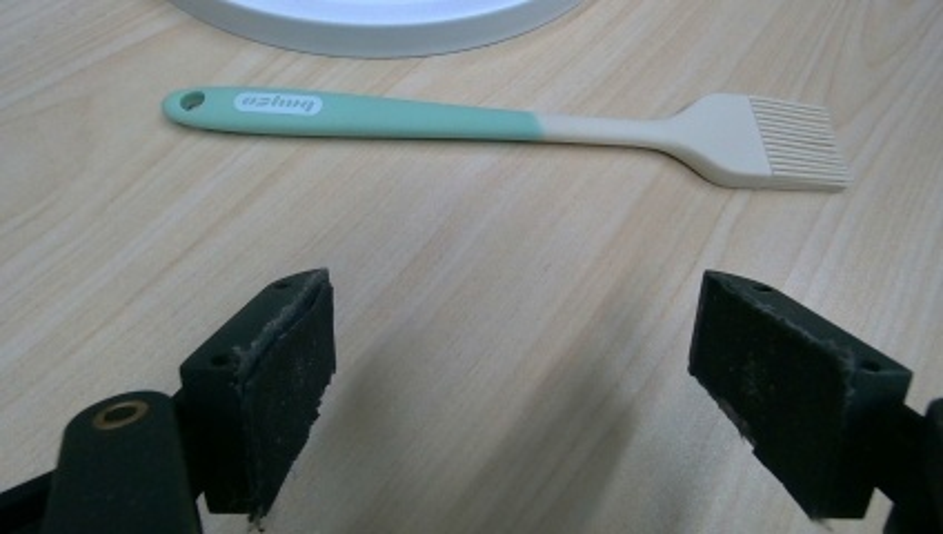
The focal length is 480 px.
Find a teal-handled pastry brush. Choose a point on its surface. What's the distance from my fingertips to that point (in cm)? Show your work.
Where the fingertips would meet: pixel (512, 299), depth ~ 11.4 cm
Teal-handled pastry brush: pixel (368, 114), depth ~ 13.9 cm
Forward = object depth - fingertip depth = 13.9 - 11.4 = 2.5 cm
Right of the fingertips ~ -3.9 cm
Down from the fingertips ~ -5.1 cm
Straight-line distance = sqrt(forward**2 + right**2 + down**2) = sqrt(2.5**2 + (-3.9)**2 + (-5.1)**2) = 6.9 cm
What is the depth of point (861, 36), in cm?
18.0
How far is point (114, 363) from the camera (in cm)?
11.2
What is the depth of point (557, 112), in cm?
15.3
